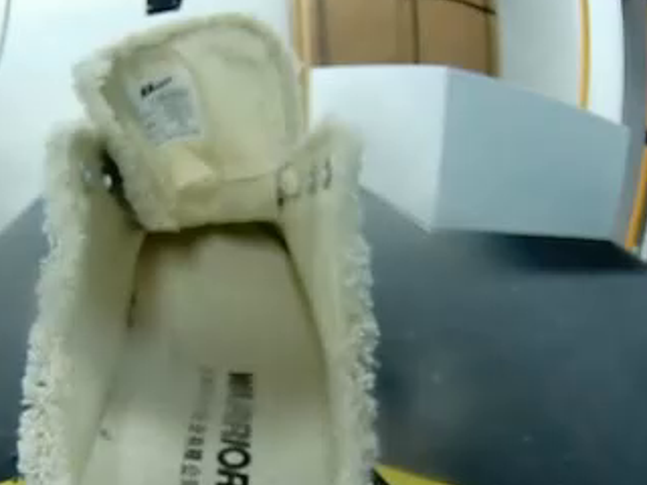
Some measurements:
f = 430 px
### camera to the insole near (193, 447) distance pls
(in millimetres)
98 mm

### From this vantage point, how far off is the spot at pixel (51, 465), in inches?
2.5 in

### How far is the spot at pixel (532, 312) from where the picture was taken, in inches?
9.8 in

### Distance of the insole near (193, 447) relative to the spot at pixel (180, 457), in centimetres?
0.5 cm

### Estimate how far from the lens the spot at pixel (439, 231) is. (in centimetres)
37.0 cm

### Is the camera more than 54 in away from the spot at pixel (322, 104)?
no

